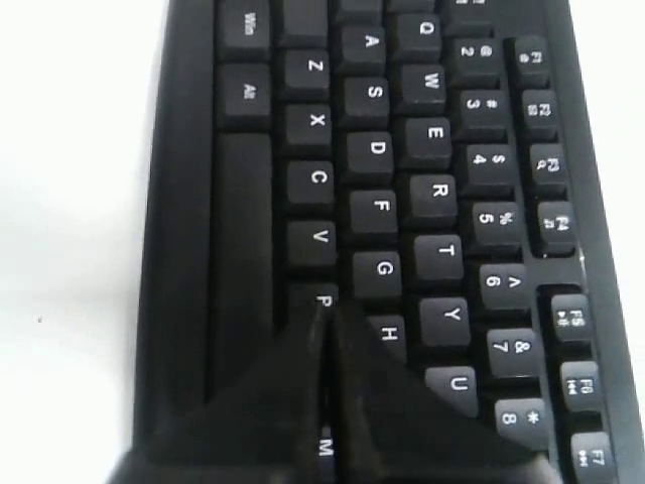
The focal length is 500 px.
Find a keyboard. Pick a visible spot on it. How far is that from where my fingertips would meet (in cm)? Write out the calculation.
Where the fingertips would meet: pixel (328, 361), depth ≈ 12.0 cm
Keyboard: pixel (384, 153), depth ≈ 15.6 cm
Ahead = object depth - fingertip depth = 15.6 - 12.0 = 3.6 cm
Right of the fingertips ≈ 1.8 cm
Down from the fingertips ≈ -5.5 cm
Total distance = sqrt(ahead^2 + right^2 + down^2) = sqrt(3.6^2 + 1.8^2 + (-5.5)^2) = 6.8 cm
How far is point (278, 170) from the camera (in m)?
0.154
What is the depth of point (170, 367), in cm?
14.0
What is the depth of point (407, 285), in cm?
14.8
